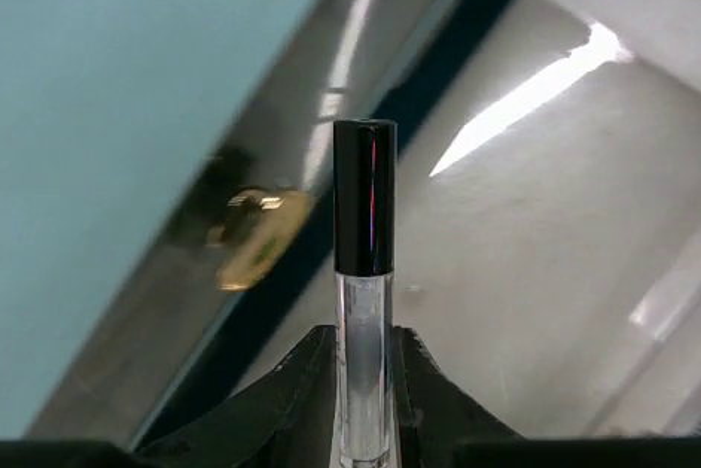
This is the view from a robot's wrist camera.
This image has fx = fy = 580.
Report the longest visible dimension of the black cap. [metres] Format: JSON -> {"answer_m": 0.035}
How far off is the black cap from whoever took this picture, in metres? Format: JSON -> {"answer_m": 0.126}
To grasp the black cap, what opening width is needed, in metres? Format: JSON -> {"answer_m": 0.013}
